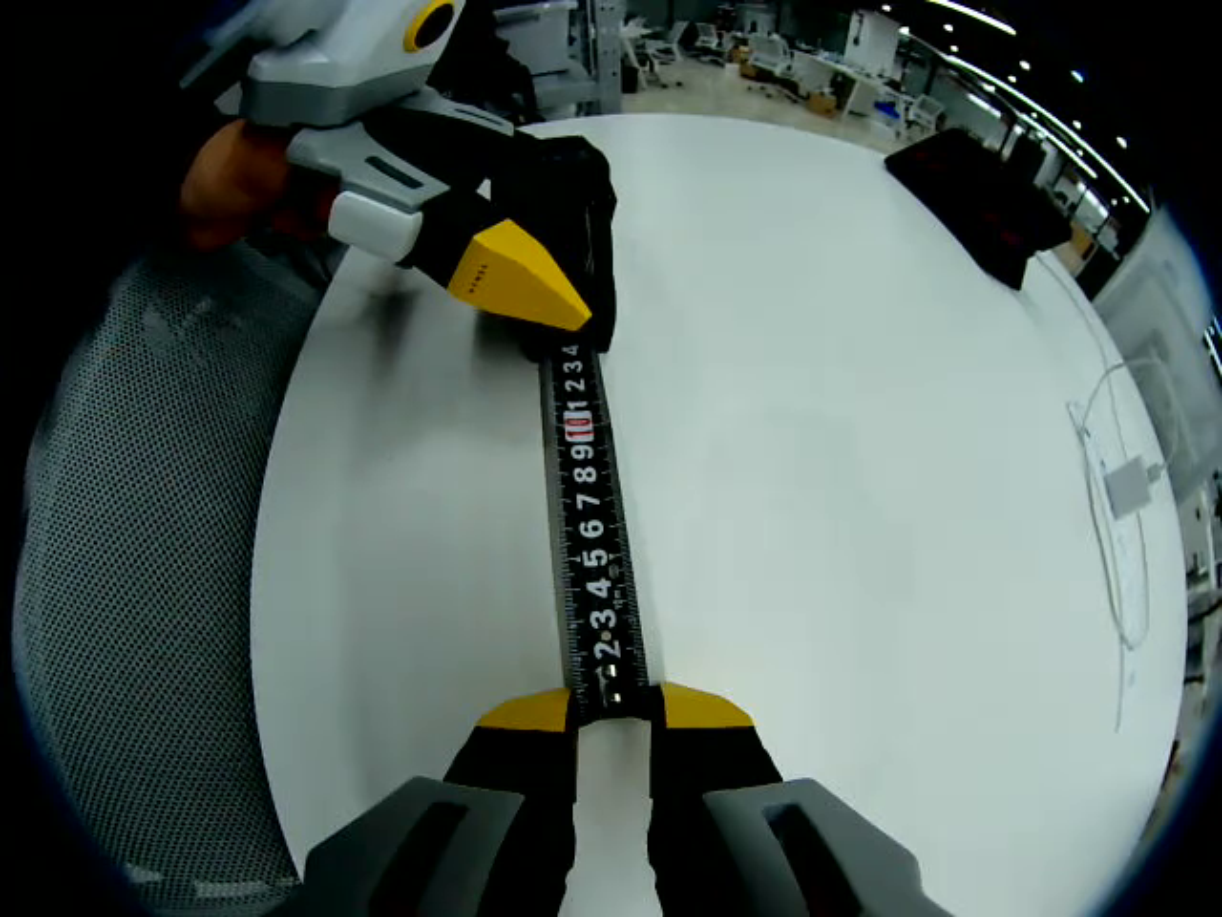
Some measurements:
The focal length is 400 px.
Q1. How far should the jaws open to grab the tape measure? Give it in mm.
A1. The width of the tape measure is 22 mm.

